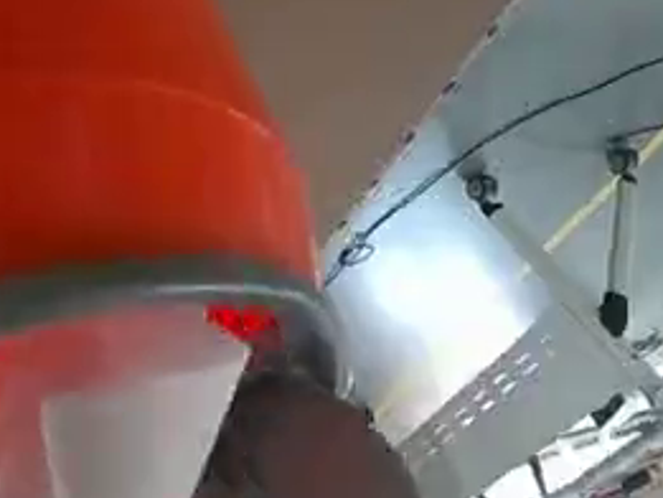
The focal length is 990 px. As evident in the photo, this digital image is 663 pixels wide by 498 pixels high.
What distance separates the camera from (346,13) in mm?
461

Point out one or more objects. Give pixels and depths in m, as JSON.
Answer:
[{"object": "white tissue", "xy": [90, 486], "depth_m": 0.147}]

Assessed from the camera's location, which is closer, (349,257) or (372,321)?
(349,257)

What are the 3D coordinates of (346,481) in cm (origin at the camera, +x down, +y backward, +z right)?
(5.1, -21.5, 0.3)

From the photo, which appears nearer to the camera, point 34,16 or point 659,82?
point 34,16

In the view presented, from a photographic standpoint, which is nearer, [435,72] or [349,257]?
[435,72]

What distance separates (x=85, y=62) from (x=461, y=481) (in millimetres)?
2658

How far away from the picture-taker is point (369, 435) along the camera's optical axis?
21.7 cm

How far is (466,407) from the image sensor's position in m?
2.650

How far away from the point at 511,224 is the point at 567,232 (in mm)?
516

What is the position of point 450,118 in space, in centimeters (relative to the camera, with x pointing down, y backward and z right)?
(-26.8, -218.8, 24.2)

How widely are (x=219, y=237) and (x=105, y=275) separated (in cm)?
2.7

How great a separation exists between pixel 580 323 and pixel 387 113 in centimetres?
189.1

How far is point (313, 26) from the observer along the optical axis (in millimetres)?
457

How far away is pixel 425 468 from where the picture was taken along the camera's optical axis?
110.35 inches

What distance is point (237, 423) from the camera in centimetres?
23.5

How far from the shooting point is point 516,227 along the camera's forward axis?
2507 mm

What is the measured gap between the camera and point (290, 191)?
0.669 feet
